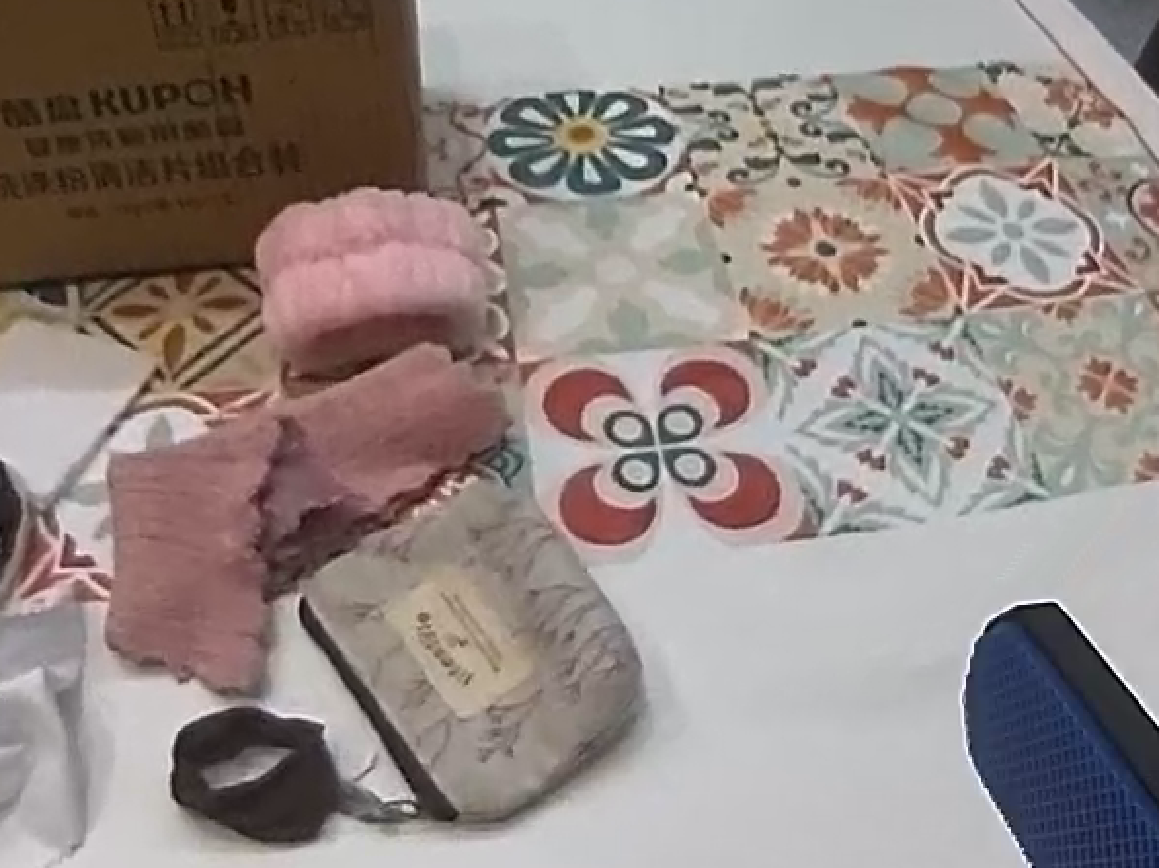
Real-world size, the cardboard box at pixel (118, 53) vs the grey pouch: the larger one is the cardboard box.
To place the cardboard box at pixel (118, 53) at the grey pouch, the robot would have to move it horizontally to the right in the image.
Vertical direction in the photo, the cardboard box at pixel (118, 53) to the grey pouch: down.
